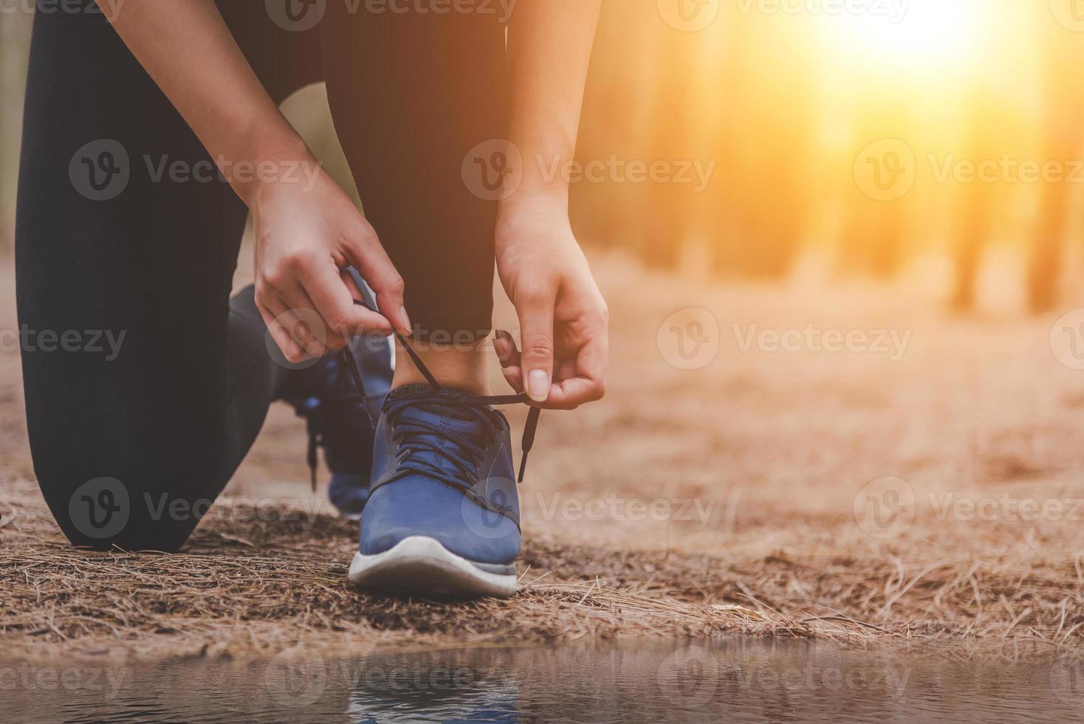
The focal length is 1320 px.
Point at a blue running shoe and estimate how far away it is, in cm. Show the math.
Pixel: (442, 494)
Opposite edges: (430, 594), (453, 390)
Span in pixels = sqrt((453 - 430)**2 + (594 - 390)**2) = 205 px
Actual span ~ 12.5 cm
Depth = focal length * actual span / span in pixels = 1320 * 12.5 / 205 = 80.5 cm
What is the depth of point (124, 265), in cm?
92.5
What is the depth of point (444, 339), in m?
0.876
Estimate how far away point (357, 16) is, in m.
0.856
